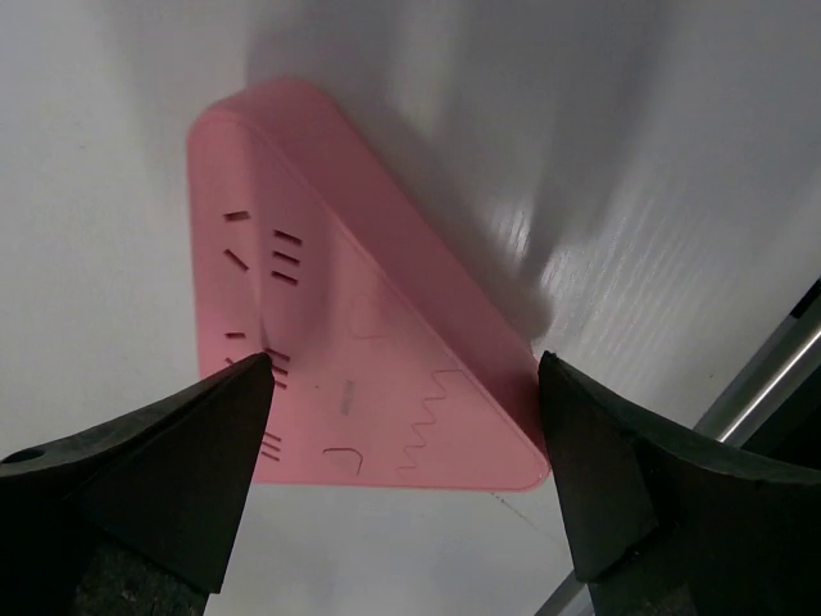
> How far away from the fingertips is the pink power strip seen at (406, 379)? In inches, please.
roughly 0.4 in
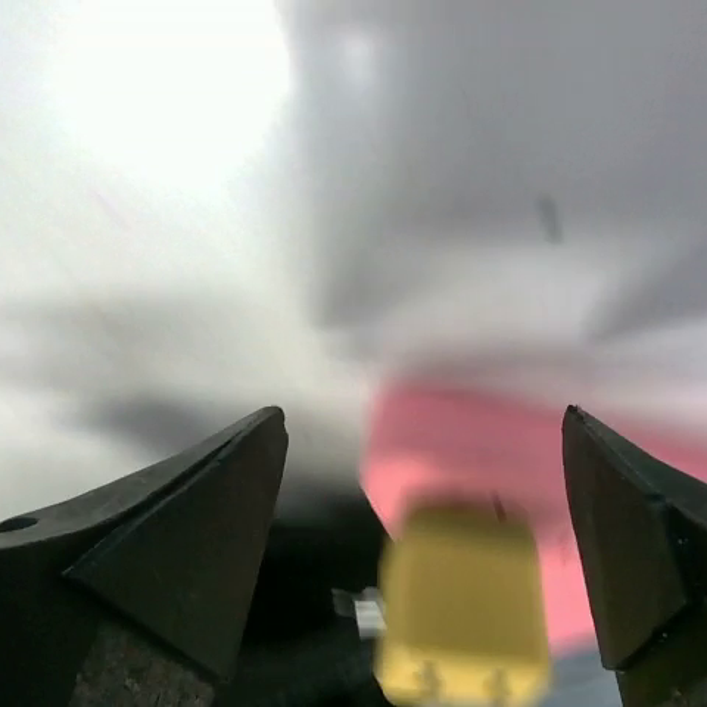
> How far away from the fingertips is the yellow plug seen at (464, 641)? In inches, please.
roughly 2.3 in
